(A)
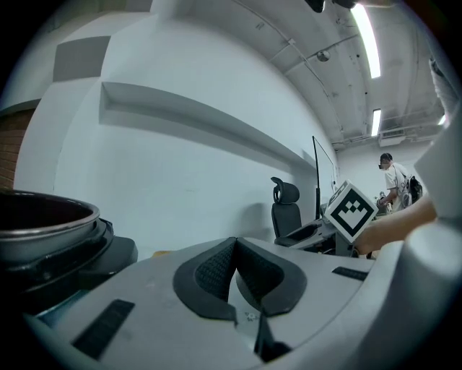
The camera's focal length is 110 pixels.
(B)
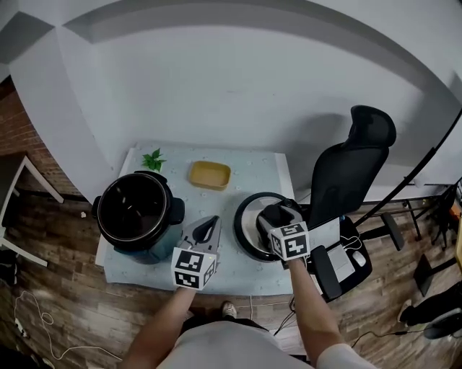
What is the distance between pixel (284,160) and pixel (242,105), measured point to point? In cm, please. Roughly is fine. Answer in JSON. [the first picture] {"estimate_cm": 75}
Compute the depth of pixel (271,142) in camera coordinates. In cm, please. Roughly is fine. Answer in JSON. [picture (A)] {"estimate_cm": 81}
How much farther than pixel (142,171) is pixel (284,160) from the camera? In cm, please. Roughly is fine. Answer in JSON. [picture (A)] {"estimate_cm": 67}
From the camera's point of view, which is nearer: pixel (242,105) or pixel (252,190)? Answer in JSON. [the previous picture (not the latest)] {"estimate": "pixel (242,105)"}
